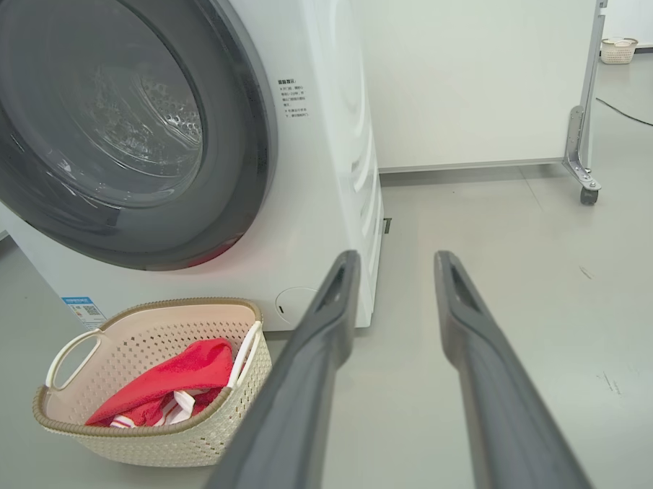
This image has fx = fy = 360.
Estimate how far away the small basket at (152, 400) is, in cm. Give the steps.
Real span ≈ 24.0 cm
Edge pixels: (152, 304), (152, 465)
Apparent span = 465 - 304 = 161 px
Distance from the camera = focal length · real span / apparent span = 360 · 24.0 / 161 = 53.7 cm
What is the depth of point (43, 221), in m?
0.50
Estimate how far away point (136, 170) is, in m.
0.50
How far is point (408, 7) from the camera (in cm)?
82.4
